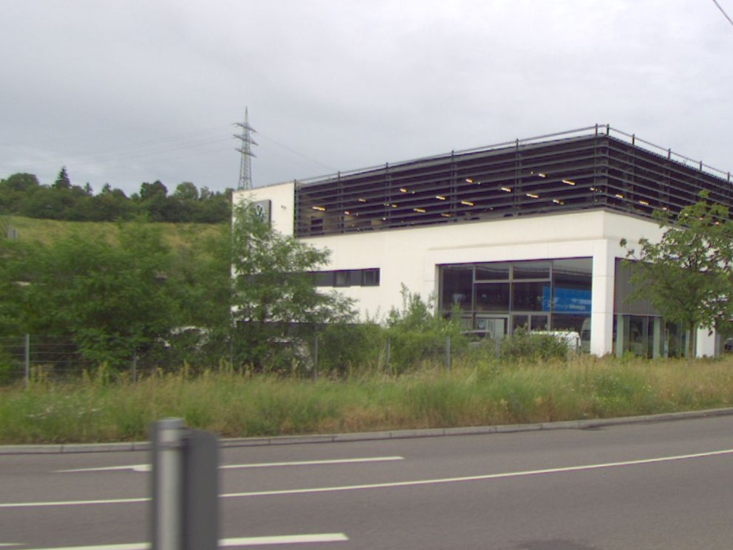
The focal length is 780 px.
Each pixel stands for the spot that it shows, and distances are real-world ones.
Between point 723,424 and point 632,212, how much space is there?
3134cm

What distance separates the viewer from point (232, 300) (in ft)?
65.9

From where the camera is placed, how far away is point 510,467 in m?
9.84

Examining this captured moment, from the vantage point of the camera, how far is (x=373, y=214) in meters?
68.1

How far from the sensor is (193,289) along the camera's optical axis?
777 inches

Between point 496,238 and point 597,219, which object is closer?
point 597,219

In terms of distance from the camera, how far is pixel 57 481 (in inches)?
352

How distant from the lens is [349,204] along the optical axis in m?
66.6

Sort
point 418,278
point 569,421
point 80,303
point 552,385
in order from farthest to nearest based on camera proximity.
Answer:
1. point 418,278
2. point 80,303
3. point 552,385
4. point 569,421

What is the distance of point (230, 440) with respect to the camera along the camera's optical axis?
12.6m

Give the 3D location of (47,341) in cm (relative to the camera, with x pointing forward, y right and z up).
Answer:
(2100, -859, -172)

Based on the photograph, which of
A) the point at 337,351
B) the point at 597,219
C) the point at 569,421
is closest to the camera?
the point at 569,421

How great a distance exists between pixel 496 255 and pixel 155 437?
36882 mm

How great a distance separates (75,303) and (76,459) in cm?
889

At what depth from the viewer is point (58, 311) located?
744 inches

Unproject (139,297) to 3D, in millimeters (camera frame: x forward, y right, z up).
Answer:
(19207, -5571, -538)

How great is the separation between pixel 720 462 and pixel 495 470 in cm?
316

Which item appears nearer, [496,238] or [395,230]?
[496,238]

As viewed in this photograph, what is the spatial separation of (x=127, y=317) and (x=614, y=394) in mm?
11899

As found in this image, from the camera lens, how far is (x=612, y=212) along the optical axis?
43.3 meters

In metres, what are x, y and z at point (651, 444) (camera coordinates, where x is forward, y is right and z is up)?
(12.14, 4.50, -2.58)

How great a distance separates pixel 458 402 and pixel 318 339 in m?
7.99

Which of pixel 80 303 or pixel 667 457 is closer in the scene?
pixel 667 457
